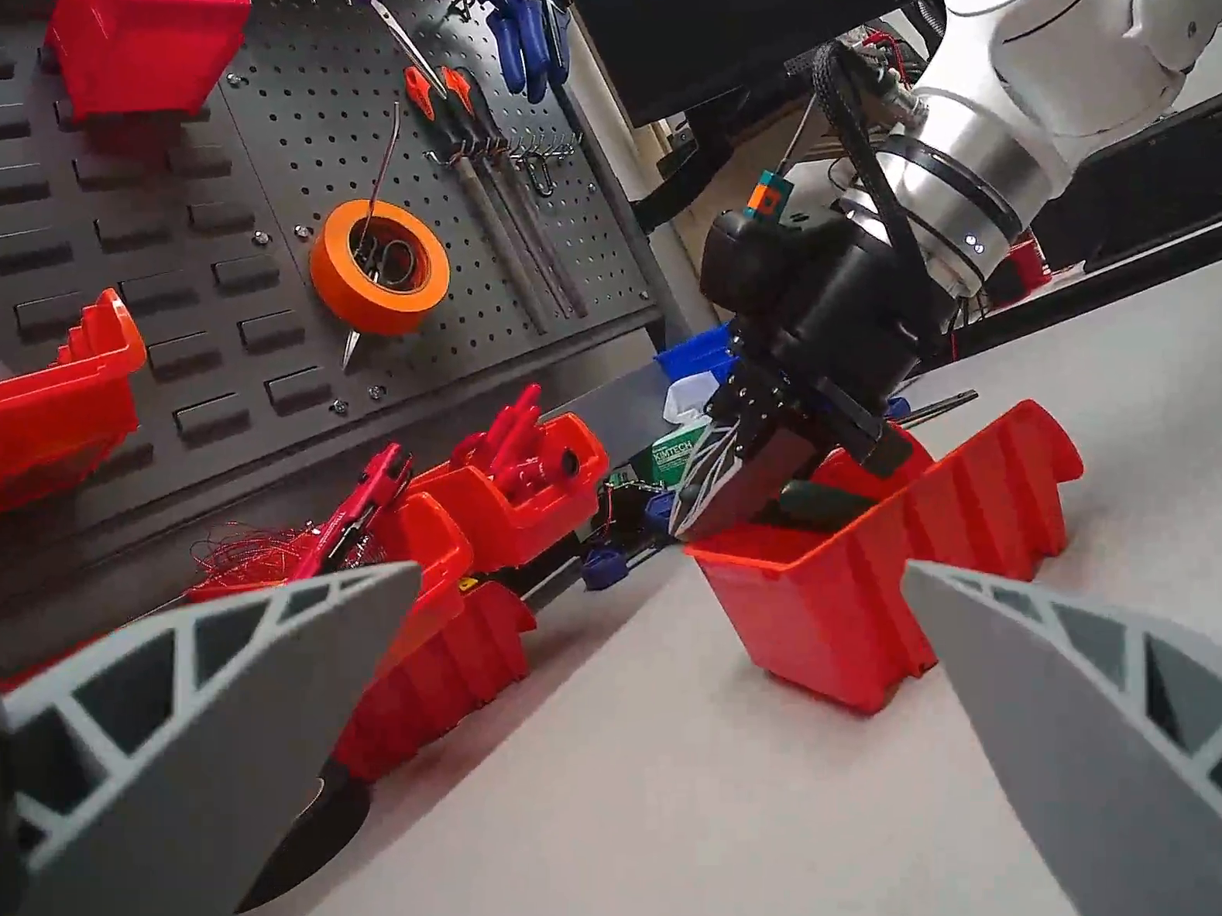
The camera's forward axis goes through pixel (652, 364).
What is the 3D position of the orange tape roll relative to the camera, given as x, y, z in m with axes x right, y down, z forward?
(-0.233, -0.052, 0.594)
